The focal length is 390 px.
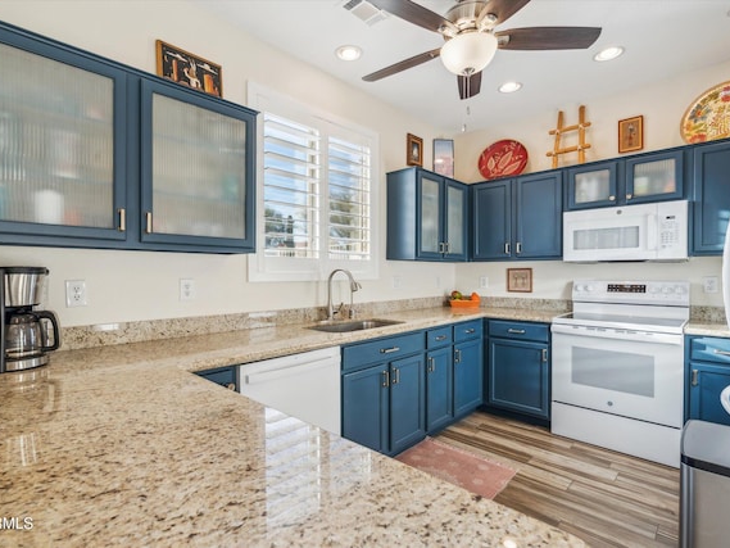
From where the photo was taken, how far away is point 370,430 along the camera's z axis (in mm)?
2383

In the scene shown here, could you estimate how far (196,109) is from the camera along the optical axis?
189 cm

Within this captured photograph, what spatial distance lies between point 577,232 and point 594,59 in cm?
128

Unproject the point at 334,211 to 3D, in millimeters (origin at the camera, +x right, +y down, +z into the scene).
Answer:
(-244, -488, 2997)

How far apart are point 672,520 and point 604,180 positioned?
2345mm

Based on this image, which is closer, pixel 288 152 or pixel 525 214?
pixel 288 152

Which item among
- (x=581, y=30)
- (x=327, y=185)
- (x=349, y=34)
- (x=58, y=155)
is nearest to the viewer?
(x=58, y=155)

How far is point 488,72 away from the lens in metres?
2.98

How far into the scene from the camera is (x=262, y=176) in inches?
97.9

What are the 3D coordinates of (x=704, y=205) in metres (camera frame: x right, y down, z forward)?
(2.34, -0.47, 2.75)

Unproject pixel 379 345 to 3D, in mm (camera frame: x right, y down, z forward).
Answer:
(85, 452, 2434)

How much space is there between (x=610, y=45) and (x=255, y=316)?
2.95 metres

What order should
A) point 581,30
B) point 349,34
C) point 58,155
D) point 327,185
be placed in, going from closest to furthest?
point 58,155 < point 581,30 < point 349,34 < point 327,185

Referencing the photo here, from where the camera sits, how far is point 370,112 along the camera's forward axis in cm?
334

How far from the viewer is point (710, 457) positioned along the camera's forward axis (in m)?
1.50

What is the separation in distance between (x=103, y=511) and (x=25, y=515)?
0.11 meters

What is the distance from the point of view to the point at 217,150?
6.50 feet

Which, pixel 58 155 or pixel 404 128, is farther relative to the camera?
pixel 404 128

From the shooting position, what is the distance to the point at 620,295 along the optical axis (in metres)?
3.28

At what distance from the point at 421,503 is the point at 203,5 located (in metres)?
2.67

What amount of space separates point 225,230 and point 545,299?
3.05 metres

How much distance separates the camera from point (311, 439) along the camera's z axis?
83 centimetres

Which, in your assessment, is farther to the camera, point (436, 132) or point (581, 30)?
point (436, 132)
